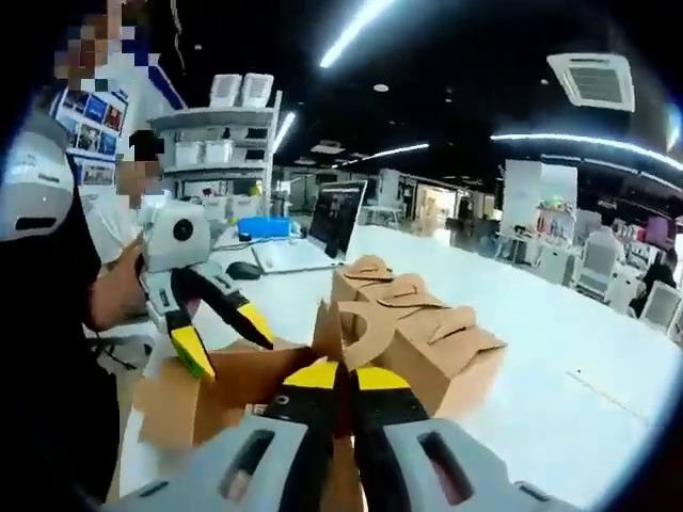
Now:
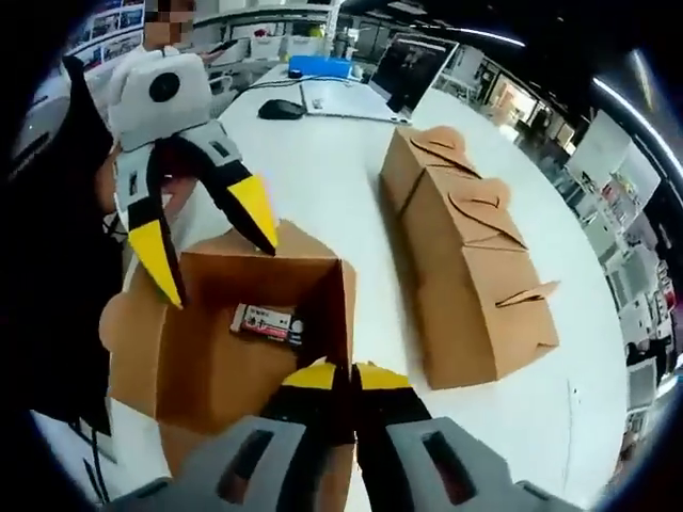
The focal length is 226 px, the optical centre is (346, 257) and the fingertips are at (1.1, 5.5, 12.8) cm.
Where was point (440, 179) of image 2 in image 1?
[369, 293]
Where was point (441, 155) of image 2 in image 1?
[367, 277]
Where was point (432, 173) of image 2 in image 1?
[363, 291]
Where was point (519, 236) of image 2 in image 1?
[439, 302]
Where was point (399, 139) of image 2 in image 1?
[337, 277]
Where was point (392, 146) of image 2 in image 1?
[333, 284]
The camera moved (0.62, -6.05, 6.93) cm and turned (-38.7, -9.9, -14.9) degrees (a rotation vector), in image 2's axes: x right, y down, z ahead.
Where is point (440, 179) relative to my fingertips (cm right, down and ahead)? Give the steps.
In image 1: (369, 293)
Lens distortion: too large to triangulate
Estimated depth ≈ 19.0 cm
Right of the camera ≈ 8.8 cm
Down from the camera ≈ -7.3 cm
From the fingertips = (right, down, depth) − fingertips = (8.8, -7.3, 19.0) − (1.1, 5.5, 12.8) = (7.7, -12.8, 6.2) cm
Between the fingers? no
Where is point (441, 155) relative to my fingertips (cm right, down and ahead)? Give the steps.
In image 1: (367, 277)
Lens distortion: too large to triangulate
Estimated depth ≈ 21.3 cm
Right of the camera ≈ 10.4 cm
Down from the camera ≈ -11.3 cm
From the fingertips = (right, down, depth) − fingertips = (10.4, -11.3, 21.3) − (1.1, 5.5, 12.8) = (9.3, -16.8, 8.5) cm
Between the fingers? no
